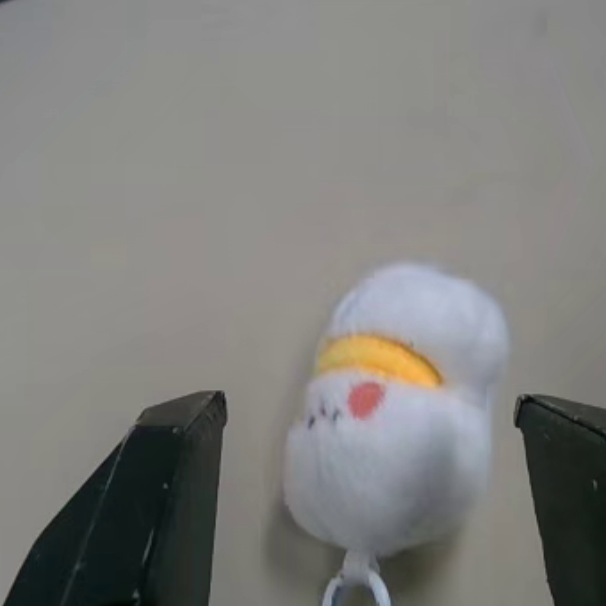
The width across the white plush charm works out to 3.8cm.
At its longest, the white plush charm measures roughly 6.6cm.
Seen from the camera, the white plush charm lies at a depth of 13.0cm.
